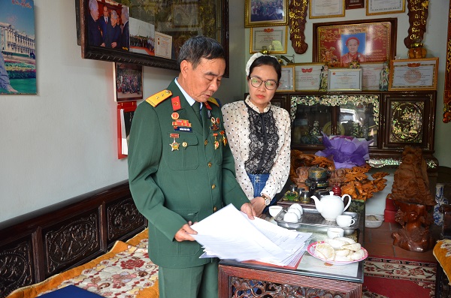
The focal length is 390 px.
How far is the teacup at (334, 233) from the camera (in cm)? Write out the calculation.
Endpoints: (326, 232), (344, 232)
Physical size ≈ 7.1 cm
Size in pixels = 344 − 326 = 18 px
Distance from the camera = focal length × physical size / size in pixels = 390 × 7.1 / 18 = 153.8 cm
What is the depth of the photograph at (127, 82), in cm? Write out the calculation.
Endpoints: (128, 63), (128, 100)
Physical size ≈ 23.8 cm
Size in pixels = 100 − 63 = 37 px
Distance from the camera = focal length × physical size / size in pixels = 390 × 23.8 / 37 = 250.9 cm
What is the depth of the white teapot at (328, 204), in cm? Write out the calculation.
Endpoints: (310, 197), (351, 197)
Physical size ≈ 18.7 cm
Size in pixels = 351 − 310 = 41 px
Distance from the camera = focal length × physical size / size in pixels = 390 × 18.7 / 41 = 177.9 cm
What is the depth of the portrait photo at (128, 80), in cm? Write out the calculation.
Endpoints: (128, 63), (128, 100)
Physical size ≈ 23.8 cm
Size in pixels = 100 − 63 = 37 px
Distance from the camera = focal length × physical size / size in pixels = 390 × 23.8 / 37 = 250.9 cm
